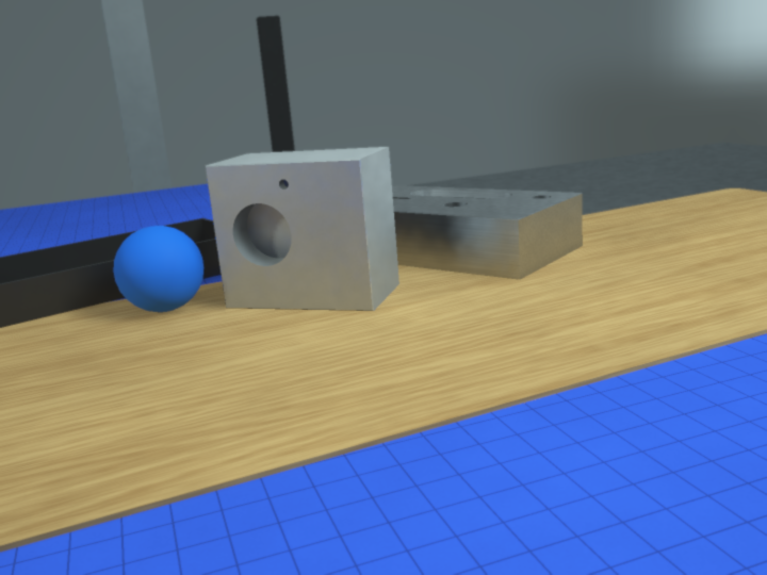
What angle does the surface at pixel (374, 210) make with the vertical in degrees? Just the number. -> 0
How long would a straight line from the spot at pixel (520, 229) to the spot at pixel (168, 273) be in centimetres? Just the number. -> 17.2
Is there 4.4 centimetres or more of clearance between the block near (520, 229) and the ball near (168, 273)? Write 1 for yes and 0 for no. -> 1
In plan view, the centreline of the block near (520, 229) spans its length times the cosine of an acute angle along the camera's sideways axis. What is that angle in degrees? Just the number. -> 38
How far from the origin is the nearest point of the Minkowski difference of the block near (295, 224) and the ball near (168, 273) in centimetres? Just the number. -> 1.0
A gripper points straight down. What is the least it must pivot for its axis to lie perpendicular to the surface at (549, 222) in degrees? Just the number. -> 90
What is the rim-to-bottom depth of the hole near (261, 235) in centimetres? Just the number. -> 1.5
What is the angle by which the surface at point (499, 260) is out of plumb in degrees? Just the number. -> 0
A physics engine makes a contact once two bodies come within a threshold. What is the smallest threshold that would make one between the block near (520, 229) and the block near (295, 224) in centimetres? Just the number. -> 3.1
